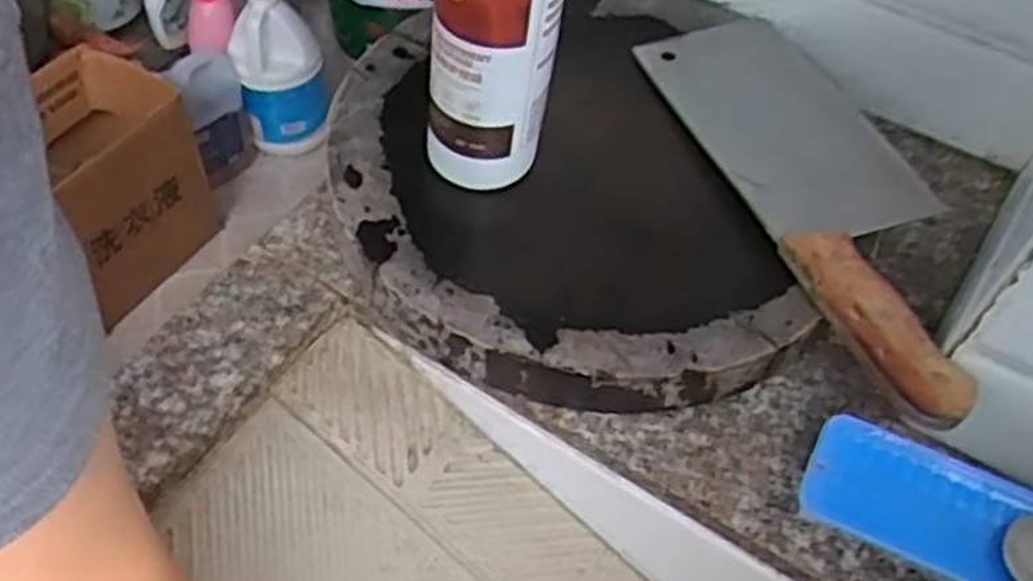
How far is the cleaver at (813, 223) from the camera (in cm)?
53.2
